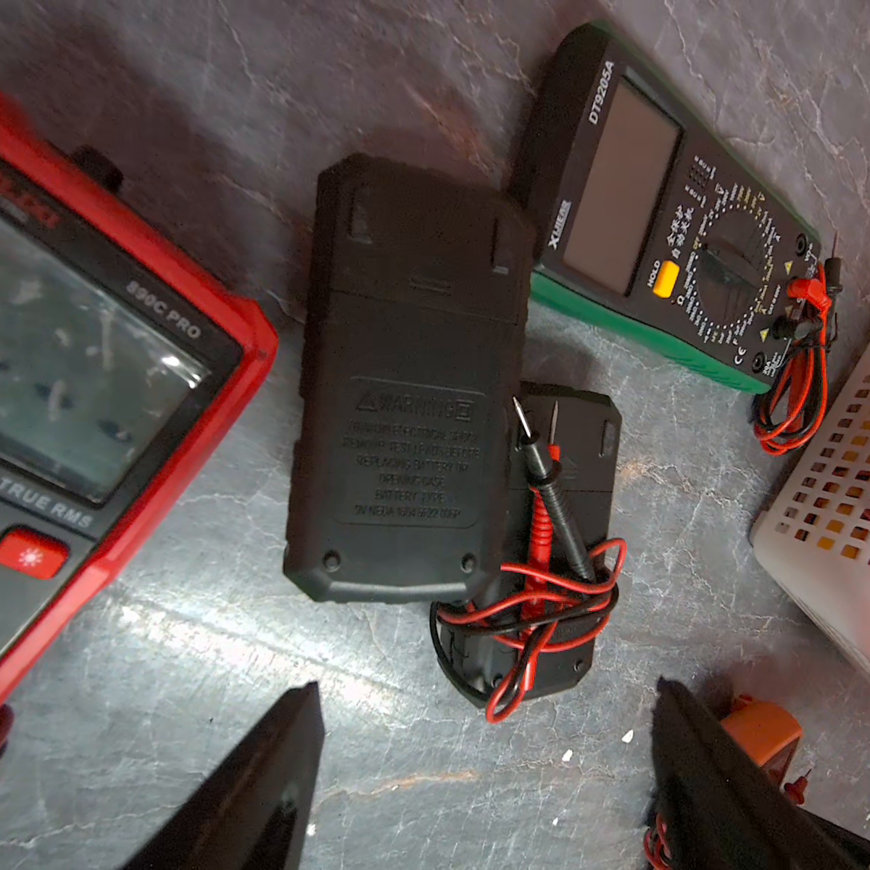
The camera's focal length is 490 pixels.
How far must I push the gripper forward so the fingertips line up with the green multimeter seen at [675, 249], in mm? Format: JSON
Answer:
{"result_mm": 145}
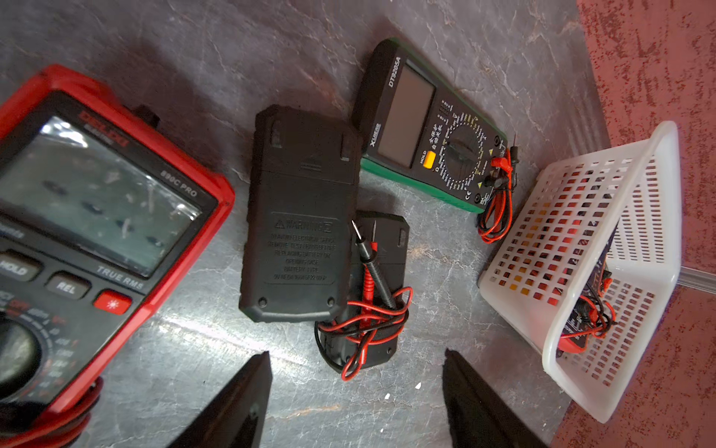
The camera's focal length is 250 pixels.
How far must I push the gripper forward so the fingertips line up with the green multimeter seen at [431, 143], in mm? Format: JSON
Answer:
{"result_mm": 150}
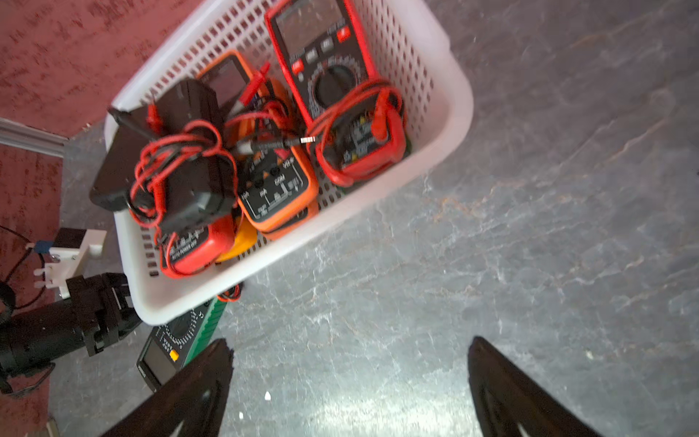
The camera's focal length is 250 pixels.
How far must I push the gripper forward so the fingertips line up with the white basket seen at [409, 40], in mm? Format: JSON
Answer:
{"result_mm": 157}
